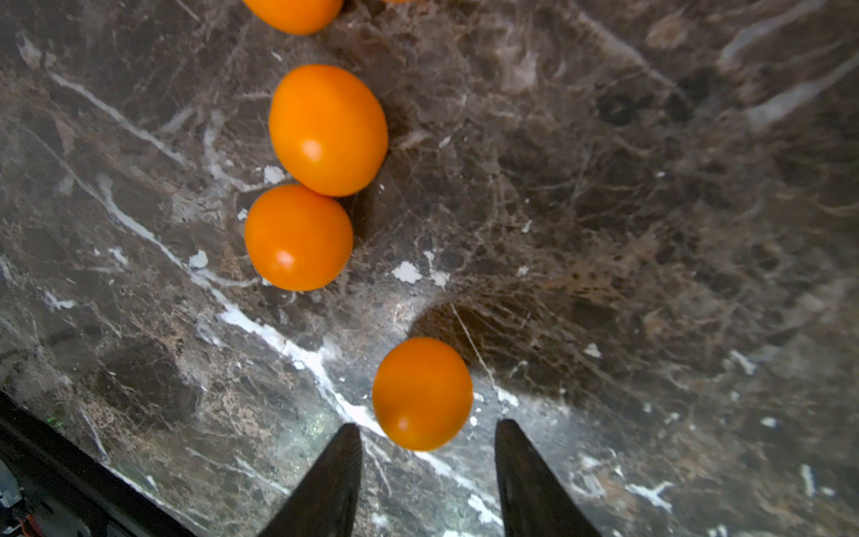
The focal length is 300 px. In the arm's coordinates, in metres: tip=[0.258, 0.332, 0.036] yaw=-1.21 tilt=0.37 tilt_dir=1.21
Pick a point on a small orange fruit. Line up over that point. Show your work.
Small orange fruit: at (422, 385)
Spot straight below the gripper: (429, 439)
Offset right in the picture ≈ -0.001 m
Offset up in the picture ≈ 0.019 m
Picture right, in the arm's axes = (cos(yaw), sin(yaw)) = (cos(-1.21), sin(-1.21)) = (0.353, -0.936)
Picture up, in the arm's axes = (-sin(yaw), cos(yaw)) = (0.936, 0.353)
Move = offset right · picture right + offset up · picture up = -0.001 · (0.353, -0.936) + 0.019 · (0.936, 0.353) = (0.017, 0.008) m
New position = tip + move = (0.258, 0.332) + (0.017, 0.008) = (0.275, 0.340) m
Distance to move = √(0.017² + 0.008²) = 0.019 m
Lined up before the move (within 0.02 m)? 0.019 < 0.02, so yes
